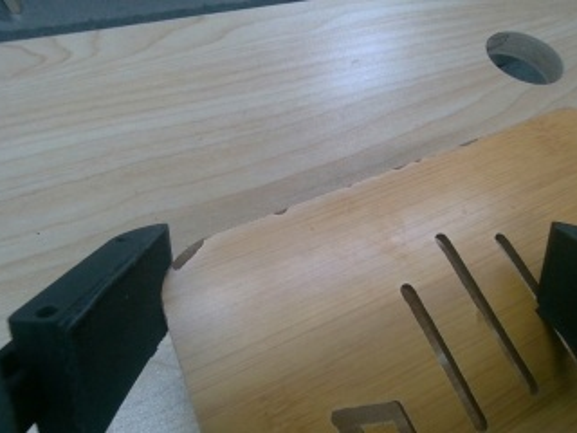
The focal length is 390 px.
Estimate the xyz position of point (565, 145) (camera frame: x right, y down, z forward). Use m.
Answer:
(0.076, -0.020, 0.101)

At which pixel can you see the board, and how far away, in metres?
(339, 298), 0.082 metres

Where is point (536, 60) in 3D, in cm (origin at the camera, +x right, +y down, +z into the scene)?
(15.4, -9.7, 23.1)

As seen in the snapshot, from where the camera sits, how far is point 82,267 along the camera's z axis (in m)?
0.072

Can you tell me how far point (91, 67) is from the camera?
0.204 m

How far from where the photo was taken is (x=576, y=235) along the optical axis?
0.072 metres

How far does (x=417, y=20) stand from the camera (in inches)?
9.55

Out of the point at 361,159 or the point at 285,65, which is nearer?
the point at 361,159

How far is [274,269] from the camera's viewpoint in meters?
0.085

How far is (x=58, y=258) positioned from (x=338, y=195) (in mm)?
115

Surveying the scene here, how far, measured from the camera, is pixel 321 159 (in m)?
0.181

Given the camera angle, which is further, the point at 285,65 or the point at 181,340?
the point at 285,65

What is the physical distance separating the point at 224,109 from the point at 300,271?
132 mm

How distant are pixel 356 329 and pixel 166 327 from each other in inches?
1.59

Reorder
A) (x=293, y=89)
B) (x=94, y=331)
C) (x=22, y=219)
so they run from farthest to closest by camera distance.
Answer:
1. (x=293, y=89)
2. (x=22, y=219)
3. (x=94, y=331)

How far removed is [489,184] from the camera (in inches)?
3.74

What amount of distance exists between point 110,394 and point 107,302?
16mm

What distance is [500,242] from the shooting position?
0.299ft
